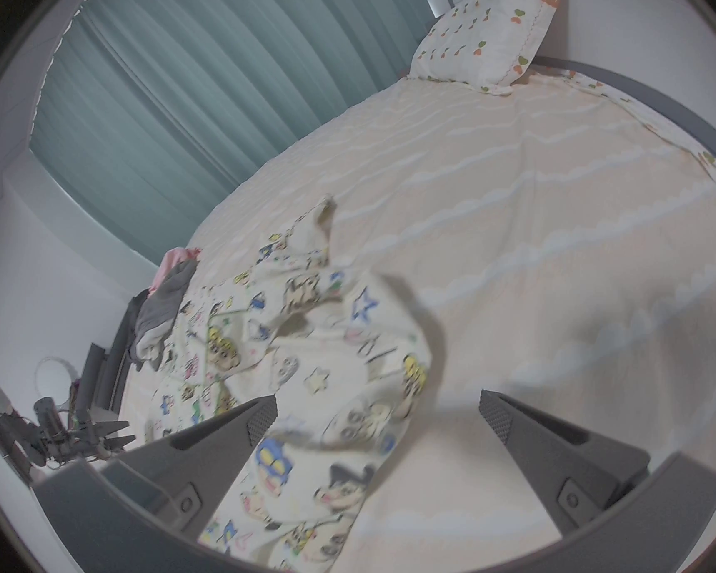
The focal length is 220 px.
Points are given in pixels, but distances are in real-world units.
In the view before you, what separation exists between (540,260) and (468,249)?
0.053m

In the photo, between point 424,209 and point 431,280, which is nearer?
point 431,280

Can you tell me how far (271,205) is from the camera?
0.473 m

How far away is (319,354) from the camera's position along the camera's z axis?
17.1cm

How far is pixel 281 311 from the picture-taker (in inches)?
7.04

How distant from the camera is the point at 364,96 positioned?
1.036 m

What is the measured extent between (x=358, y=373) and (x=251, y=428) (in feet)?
0.281

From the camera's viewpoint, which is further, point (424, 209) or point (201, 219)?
point (201, 219)

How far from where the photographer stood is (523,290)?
0.114 m

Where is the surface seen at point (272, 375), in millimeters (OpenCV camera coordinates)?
(-83, 84, 191)

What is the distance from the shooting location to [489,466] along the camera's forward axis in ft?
0.257

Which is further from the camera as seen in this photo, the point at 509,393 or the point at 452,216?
the point at 452,216

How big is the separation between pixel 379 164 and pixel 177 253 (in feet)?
2.617

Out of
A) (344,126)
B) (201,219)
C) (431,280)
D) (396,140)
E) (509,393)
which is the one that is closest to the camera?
(509,393)

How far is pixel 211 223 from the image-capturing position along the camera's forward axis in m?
0.996

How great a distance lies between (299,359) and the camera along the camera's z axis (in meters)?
0.181

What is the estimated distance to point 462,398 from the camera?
105 millimetres

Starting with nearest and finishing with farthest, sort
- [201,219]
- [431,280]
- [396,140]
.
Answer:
[431,280], [396,140], [201,219]

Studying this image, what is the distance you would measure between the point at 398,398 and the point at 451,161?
252 mm

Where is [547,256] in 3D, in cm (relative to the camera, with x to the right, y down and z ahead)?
(12.8, -2.1, 11.4)

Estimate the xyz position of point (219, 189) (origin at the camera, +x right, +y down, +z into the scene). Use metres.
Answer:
(-1.093, -0.756, 1.450)

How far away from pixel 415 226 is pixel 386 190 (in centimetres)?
8.7

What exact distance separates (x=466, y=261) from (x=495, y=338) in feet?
0.199
